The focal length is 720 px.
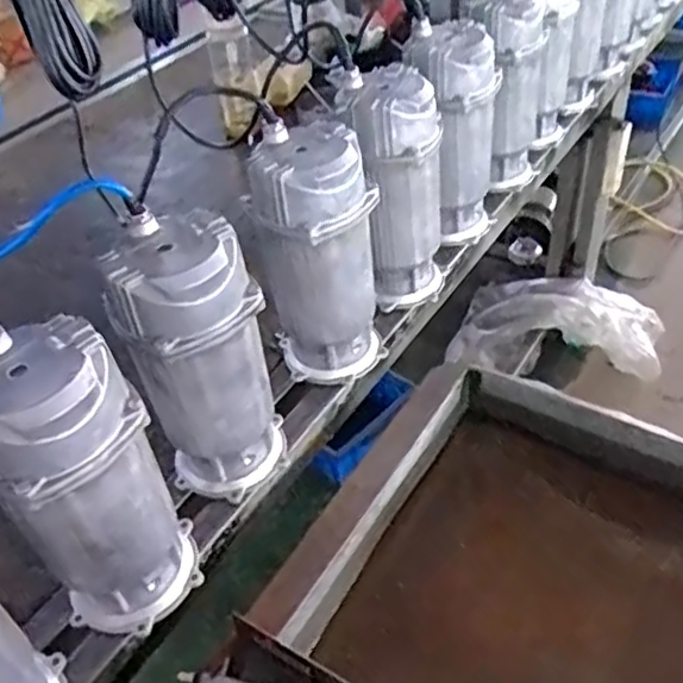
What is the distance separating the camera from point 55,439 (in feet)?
1.701

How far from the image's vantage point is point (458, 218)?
1.088 metres

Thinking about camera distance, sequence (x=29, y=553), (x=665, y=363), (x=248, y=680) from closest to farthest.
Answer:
(x=248, y=680), (x=29, y=553), (x=665, y=363)

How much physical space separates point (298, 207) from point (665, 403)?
1451mm

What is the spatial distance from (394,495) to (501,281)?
131.7 cm

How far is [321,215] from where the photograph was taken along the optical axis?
753 millimetres

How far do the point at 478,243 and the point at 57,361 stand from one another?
0.750m

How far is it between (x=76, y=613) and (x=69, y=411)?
0.282m

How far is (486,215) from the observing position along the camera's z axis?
1136mm

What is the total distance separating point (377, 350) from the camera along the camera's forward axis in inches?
36.72

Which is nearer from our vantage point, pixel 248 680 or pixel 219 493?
pixel 248 680

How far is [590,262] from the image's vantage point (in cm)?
188.6

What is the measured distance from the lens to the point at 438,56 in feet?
3.029

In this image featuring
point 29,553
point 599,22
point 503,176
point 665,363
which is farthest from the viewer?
point 665,363

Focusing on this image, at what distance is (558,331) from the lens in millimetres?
1913

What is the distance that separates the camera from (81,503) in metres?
0.562

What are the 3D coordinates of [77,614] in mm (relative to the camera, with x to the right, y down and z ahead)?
(-255, 264, 695)

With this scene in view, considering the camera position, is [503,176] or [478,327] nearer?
[503,176]

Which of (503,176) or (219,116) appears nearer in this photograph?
(503,176)

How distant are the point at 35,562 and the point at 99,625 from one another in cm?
13.5

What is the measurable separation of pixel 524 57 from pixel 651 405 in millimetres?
1135

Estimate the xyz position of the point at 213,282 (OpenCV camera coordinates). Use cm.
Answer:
(-11.2, -5.2, 63.1)

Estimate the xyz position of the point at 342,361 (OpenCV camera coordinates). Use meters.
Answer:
(0.001, 0.024, 0.893)
